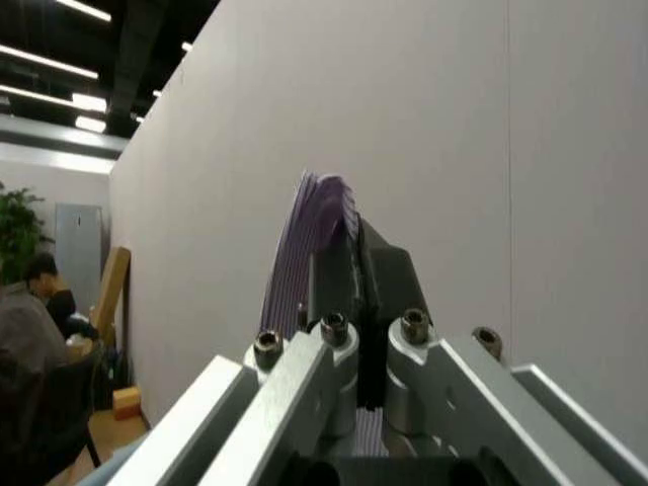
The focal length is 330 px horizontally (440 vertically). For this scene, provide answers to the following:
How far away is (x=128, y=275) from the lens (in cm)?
329.3

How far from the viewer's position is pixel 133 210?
3.135m

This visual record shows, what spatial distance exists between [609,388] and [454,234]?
29.6cm

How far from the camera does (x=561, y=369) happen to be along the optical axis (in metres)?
0.509

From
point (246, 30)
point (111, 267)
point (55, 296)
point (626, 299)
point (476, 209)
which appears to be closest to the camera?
point (626, 299)

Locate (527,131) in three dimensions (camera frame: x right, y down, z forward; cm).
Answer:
(35.6, -14.8, 56.3)

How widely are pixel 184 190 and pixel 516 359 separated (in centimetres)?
185.4

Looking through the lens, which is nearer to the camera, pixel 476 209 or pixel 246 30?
pixel 476 209

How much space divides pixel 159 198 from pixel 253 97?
144.8 cm

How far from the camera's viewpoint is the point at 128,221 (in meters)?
3.358

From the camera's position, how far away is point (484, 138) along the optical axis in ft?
2.032

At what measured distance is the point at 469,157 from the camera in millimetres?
640

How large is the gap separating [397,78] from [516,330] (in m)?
0.488

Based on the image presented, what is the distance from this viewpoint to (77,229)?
3.928 m

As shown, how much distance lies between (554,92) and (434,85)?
231 mm

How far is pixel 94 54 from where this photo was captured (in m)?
4.408

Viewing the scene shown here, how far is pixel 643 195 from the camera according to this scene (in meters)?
0.449

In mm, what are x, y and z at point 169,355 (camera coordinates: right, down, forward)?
(-988, 540, 2127)

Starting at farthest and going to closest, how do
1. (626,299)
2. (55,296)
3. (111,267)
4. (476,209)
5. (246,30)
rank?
1. (111,267)
2. (55,296)
3. (246,30)
4. (476,209)
5. (626,299)

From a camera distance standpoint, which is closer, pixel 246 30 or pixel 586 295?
pixel 586 295

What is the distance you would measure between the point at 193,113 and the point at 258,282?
3.361ft

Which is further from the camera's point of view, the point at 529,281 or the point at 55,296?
the point at 55,296

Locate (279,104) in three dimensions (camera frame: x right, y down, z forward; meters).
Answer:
(-0.147, -0.374, 1.165)
